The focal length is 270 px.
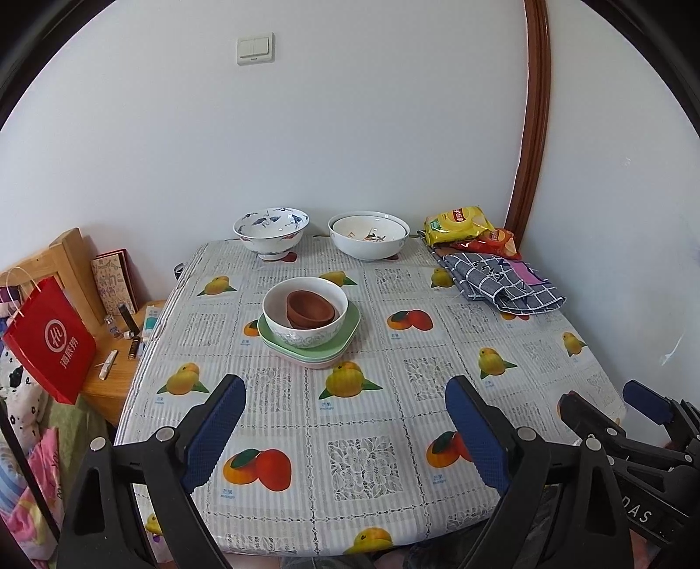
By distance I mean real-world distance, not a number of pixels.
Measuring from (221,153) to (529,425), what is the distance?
0.86 m

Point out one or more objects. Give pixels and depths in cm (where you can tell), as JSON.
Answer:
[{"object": "table", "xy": [547, 363], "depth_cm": 38.5}, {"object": "blue-and-white footed bowl", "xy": [271, 231]}, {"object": "wide white bowl", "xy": [369, 237]}, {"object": "grey checked cloth", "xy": [503, 285]}, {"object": "small brown clay bowl", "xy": [309, 309]}, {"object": "red paper bag", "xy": [50, 337]}]

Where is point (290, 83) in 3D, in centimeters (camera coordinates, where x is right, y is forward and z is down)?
(-13.3, 47.7, -53.4)

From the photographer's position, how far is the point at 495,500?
223 mm

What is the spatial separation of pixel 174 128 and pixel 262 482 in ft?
2.56

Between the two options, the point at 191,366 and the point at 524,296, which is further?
the point at 524,296

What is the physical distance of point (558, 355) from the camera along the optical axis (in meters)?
0.40

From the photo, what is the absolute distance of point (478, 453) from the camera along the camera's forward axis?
0.08m

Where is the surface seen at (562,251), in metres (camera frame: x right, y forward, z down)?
(0.635, 0.586, -0.154)

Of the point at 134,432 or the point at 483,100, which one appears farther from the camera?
the point at 483,100

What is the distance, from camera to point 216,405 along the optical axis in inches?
3.48

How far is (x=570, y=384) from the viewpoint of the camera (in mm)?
346

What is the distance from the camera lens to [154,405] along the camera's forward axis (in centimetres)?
29.8

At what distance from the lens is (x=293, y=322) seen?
37.3 cm

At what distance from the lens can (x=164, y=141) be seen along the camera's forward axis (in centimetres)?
49.2

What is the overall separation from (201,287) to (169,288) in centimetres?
36.1

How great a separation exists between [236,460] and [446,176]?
0.81 m

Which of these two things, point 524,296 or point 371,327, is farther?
point 524,296
